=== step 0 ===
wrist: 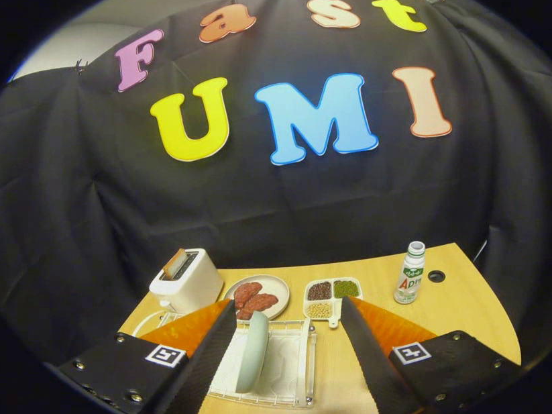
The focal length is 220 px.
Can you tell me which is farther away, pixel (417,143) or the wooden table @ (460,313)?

Pixel (417,143) is farther.

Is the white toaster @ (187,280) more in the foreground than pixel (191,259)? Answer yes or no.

yes

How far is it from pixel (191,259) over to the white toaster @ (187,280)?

About 9.0cm.

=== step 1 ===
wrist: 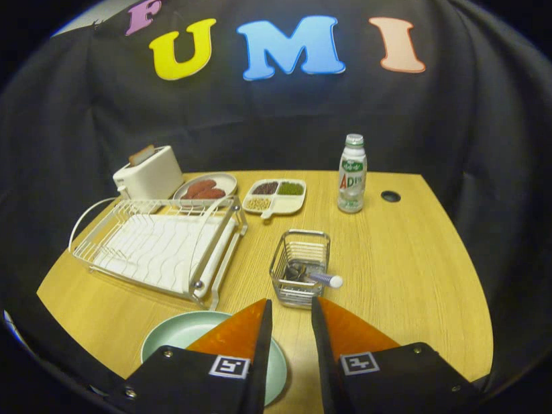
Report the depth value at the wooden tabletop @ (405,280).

30.3cm, roughly.

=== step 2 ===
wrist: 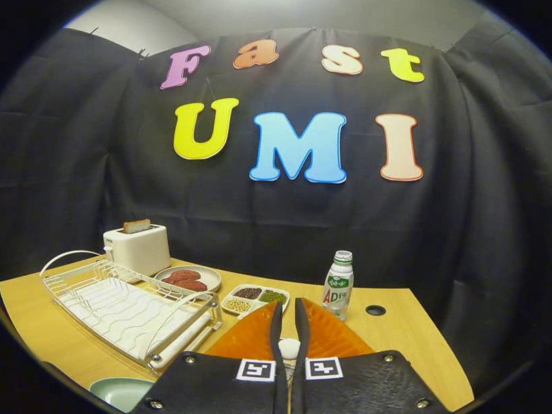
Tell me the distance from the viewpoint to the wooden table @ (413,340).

I'd estimate 30.2cm.

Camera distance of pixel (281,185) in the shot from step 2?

Pixel (281,185) in the shot from step 2 sits about 73.1cm away.

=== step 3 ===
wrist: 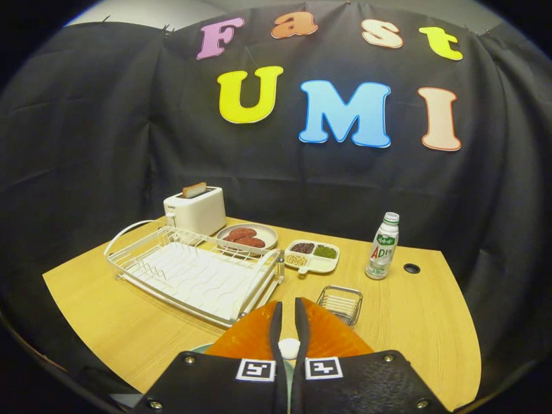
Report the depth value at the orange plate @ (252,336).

Close to 9.0cm.

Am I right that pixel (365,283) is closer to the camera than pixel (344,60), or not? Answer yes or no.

yes

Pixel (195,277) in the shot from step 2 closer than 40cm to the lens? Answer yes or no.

no

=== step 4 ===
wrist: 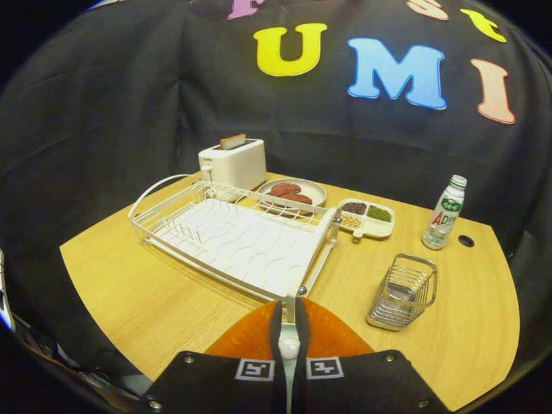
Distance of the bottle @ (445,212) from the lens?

It's roughly 35.9cm from the lens.

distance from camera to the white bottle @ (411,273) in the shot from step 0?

Depth: 38.0cm.

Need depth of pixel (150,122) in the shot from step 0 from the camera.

Roughly 61.2cm from the viewpoint.

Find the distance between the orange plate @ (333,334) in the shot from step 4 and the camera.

Close to 8.8cm.

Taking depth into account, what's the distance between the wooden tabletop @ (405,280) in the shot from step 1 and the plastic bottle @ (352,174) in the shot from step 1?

~25.7cm

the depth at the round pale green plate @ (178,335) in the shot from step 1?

Close to 25.2cm.

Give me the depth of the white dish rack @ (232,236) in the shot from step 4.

Maybe 45.6cm.

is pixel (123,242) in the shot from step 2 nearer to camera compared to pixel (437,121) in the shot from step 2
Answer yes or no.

yes

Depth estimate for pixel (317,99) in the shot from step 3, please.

I'd say 69.3cm.

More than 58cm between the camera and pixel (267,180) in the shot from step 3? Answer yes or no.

yes

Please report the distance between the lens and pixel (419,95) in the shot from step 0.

48.7cm from the camera.

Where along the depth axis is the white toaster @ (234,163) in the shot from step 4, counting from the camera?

It's 55.2cm away.

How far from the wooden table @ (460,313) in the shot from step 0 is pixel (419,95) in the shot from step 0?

Approximately 71.8cm.

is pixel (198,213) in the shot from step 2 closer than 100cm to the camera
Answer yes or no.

yes

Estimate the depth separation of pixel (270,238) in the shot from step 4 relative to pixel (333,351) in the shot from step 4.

Pixel (270,238) in the shot from step 4 is 37.3cm farther back.

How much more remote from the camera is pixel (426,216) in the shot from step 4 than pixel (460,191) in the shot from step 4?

20.4cm.

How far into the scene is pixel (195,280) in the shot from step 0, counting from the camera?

Close to 51.6cm.

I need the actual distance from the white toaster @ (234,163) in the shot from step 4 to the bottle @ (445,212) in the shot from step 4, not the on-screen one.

Looks like 51.9cm.

